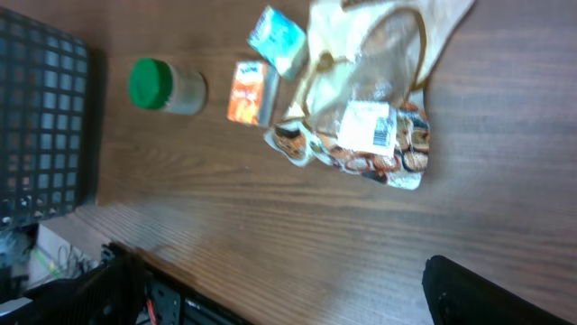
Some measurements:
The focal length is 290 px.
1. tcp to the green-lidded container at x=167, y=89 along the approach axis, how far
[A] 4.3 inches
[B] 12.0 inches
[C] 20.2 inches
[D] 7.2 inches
[B] 12.0 inches
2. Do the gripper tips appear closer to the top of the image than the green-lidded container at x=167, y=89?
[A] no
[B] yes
[A] no
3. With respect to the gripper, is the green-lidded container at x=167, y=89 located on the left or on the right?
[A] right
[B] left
[B] left
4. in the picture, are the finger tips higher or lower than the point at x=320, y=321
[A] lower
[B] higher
[B] higher
